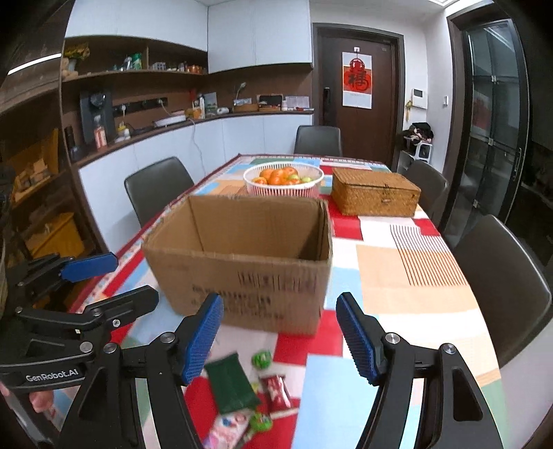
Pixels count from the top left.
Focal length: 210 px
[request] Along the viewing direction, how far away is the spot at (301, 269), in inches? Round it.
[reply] About 8 inches.
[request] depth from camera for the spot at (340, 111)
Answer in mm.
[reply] About 2012 millimeters.
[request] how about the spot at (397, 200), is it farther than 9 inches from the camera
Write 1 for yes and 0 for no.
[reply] 1
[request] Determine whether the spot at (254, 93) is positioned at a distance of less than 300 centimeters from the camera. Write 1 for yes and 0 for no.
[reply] 1
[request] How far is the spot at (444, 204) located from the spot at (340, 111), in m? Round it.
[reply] About 1.48 meters.
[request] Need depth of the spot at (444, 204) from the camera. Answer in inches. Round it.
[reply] About 62 inches.
